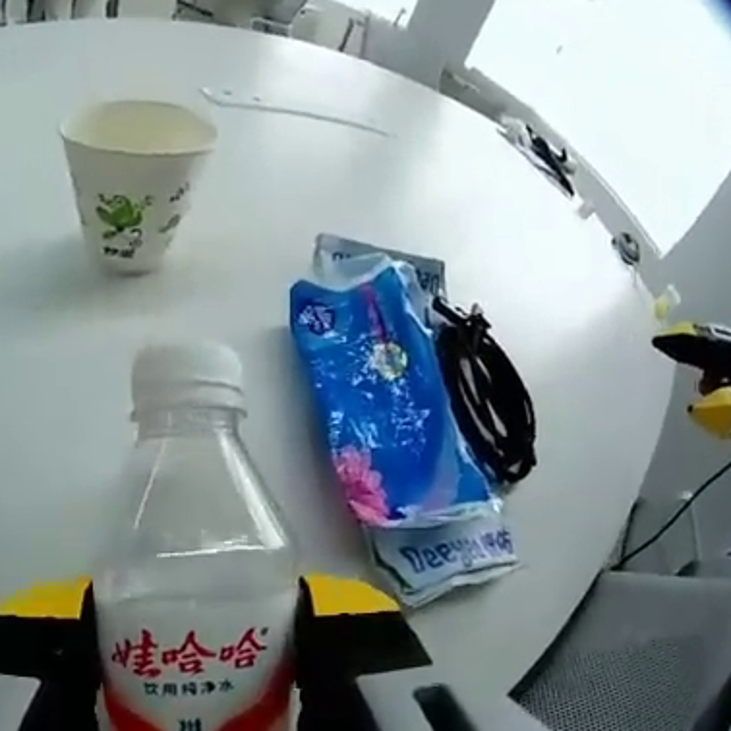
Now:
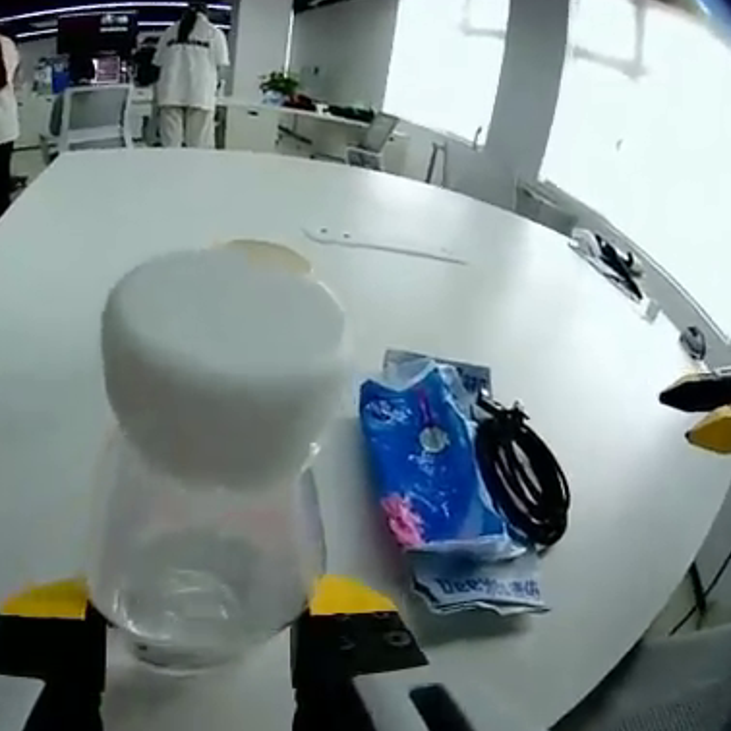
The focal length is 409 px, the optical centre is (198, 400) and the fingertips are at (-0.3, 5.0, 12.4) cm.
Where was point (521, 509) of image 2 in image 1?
[487, 440]
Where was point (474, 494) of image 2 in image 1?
[445, 436]
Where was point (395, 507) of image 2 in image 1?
[354, 469]
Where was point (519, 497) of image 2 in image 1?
[486, 427]
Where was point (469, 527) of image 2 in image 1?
[441, 485]
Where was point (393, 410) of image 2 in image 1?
[335, 321]
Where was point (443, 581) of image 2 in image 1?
[410, 551]
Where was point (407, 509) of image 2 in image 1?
[366, 468]
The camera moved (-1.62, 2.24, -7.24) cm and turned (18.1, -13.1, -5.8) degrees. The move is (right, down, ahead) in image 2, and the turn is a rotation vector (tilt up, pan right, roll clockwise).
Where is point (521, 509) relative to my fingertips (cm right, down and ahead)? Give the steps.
Match in image 1: (487, 440)
Lens distortion: too large to triangulate
Depth ~ 20.4 cm
Right of the camera ~ 21.7 cm
Down from the camera ~ 7.3 cm
Offset = (right, down, depth) - fingertips = (21.7, 7.3, 20.4) - (-0.3, 5.0, 12.4) = (22.0, 2.3, 8.0) cm
Between the fingers? no
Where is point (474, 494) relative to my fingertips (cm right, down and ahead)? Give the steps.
Match in image 1: (445, 436)
Lens distortion: too large to triangulate
Depth ~ 19.3 cm
Right of the camera ~ 16.0 cm
Down from the camera ~ 5.4 cm
Offset = (right, down, depth) - fingertips = (16.0, 5.4, 19.3) - (-0.3, 5.0, 12.4) = (16.3, 0.4, 6.9) cm
Between the fingers? no
